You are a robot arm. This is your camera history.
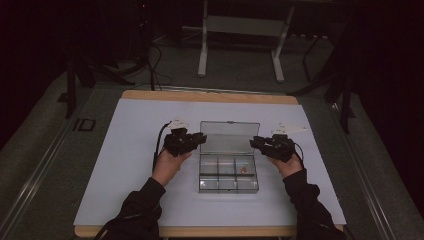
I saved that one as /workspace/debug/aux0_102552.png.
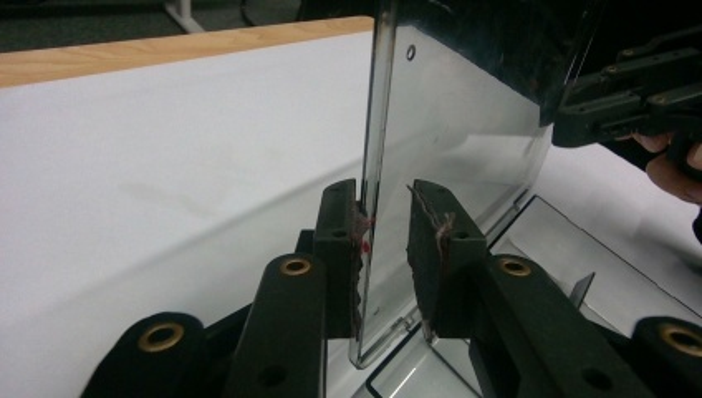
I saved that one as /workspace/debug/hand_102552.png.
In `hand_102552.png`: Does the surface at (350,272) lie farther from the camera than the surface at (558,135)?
no
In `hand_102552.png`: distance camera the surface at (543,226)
0.297 meters
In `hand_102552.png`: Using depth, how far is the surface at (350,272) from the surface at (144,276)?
0.144 meters
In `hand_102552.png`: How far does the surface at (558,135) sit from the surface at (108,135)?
0.279 meters
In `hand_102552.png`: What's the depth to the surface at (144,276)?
0.180 meters
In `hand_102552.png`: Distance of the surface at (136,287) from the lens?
0.175 meters
